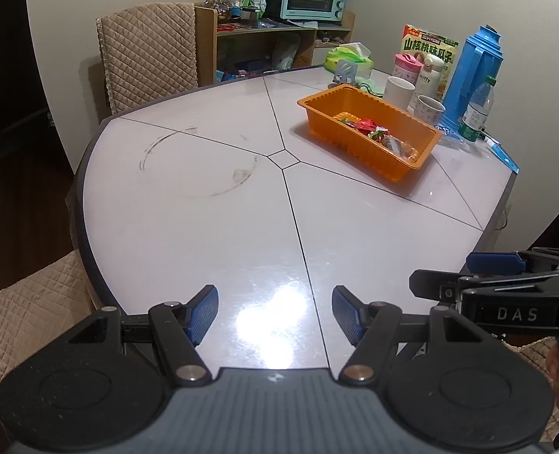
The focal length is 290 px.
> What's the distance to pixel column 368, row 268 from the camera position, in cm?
39.3 cm.
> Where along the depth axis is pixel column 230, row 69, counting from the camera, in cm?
136.6 cm.
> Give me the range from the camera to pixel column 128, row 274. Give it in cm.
34.2 cm.
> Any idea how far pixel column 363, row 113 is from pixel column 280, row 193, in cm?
35.9 cm.
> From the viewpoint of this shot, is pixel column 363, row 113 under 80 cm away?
Yes.
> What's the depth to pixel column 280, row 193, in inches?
18.4 in.
